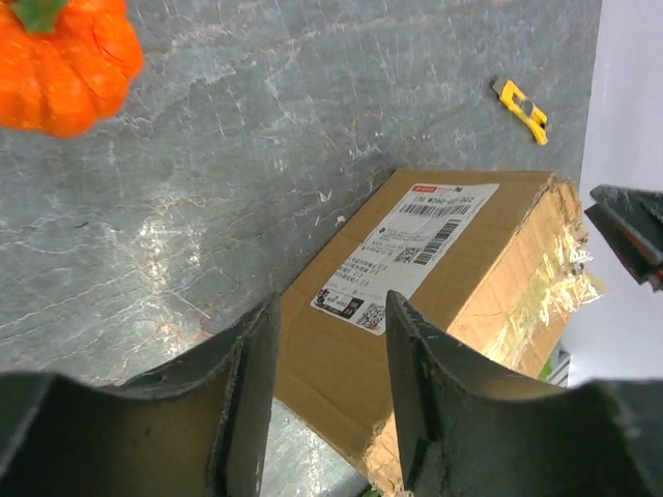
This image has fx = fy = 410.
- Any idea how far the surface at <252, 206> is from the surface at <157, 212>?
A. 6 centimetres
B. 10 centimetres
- A
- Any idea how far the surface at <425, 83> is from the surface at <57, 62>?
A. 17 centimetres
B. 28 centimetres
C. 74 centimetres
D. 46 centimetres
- B
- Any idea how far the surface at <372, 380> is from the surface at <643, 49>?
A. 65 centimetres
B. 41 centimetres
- A
